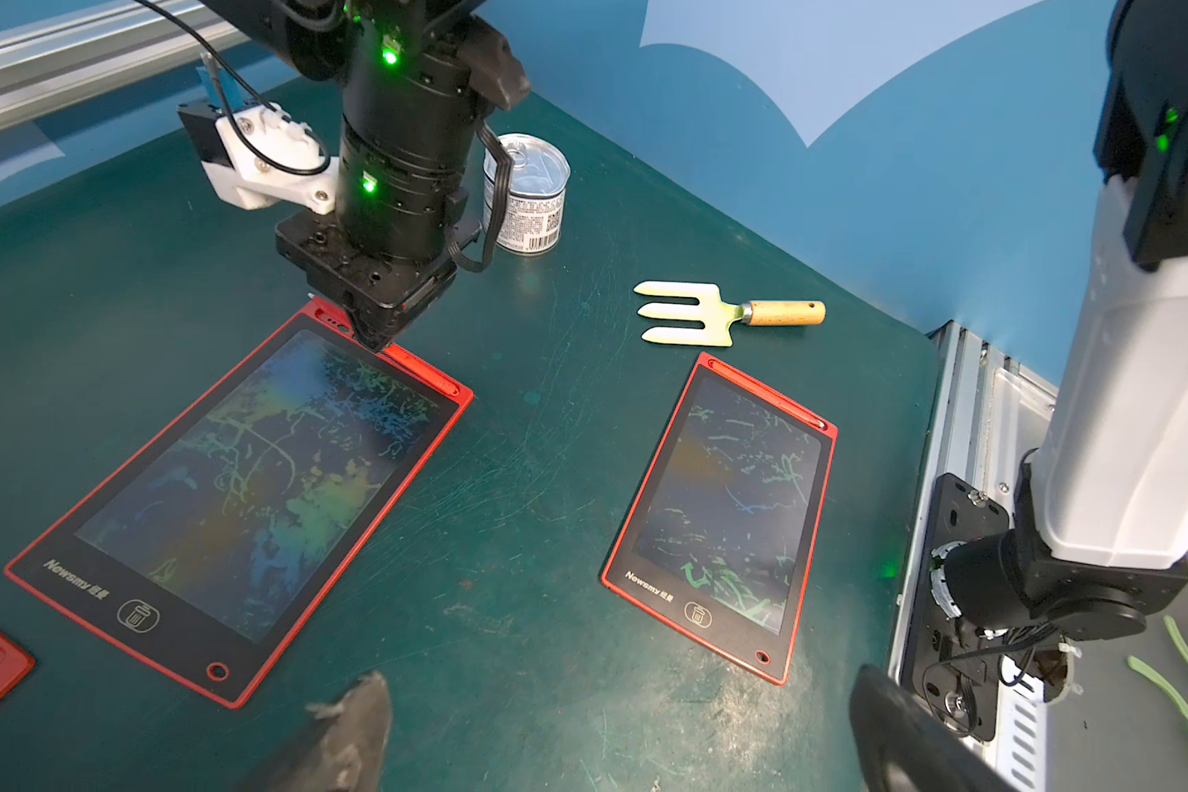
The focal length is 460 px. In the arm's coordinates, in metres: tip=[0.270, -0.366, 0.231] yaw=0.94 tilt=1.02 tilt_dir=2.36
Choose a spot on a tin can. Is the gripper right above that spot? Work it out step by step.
Tin can: pixel (528, 194)
Where the gripper would land: (534, 697)
Gap right in the image ≈ -0.041 m
Gap up in the image ≈ 0.334 m
Image right, in the arm's axes = (cos(yaw), sin(yaw)) = (cos(0.94), sin(0.94)) = (0.590, 0.808)
Image up, in the arm's axes = (-sin(yaw), cos(yaw)) = (-0.808, 0.590)
Move = gap right × image right + gap up × image up = -0.041 × (0.590, 0.808) + 0.334 × (-0.808, 0.590) = (-0.294, 0.164) m
Goal = tip + move = (0.270, -0.366) + (-0.294, 0.164) = (-0.024, -0.202) m
Length of the move = √((-0.294)² + 0.164²) = 0.337 m
Lined up (within 0.02 m)? 0.337 ≥ 0.02, so no
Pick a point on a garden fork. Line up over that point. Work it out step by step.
Garden fork: pixel (717, 314)
Where the gripper would land: (534, 697)
Gap right in the image ≈ 0.147 m
Gap up in the image ≈ 0.299 m
Image right, in the arm's axes = (cos(yaw), sin(yaw)) = (cos(0.94), sin(0.94)) = (0.590, 0.808)
Image up, in the arm's axes = (-sin(yaw), cos(yaw)) = (-0.808, 0.590)
Move = gap right × image right + gap up × image up = 0.147 × (0.590, 0.808) + 0.299 × (-0.808, 0.590) = (-0.155, 0.295) m
Goal = tip + move = (0.270, -0.366) + (-0.155, 0.295) = (0.115, -0.071) m
Length of the move = √((-0.155)² + 0.295²) = 0.333 m
Already lined up (within 0.02 m)? 0.333 ≥ 0.02, so no
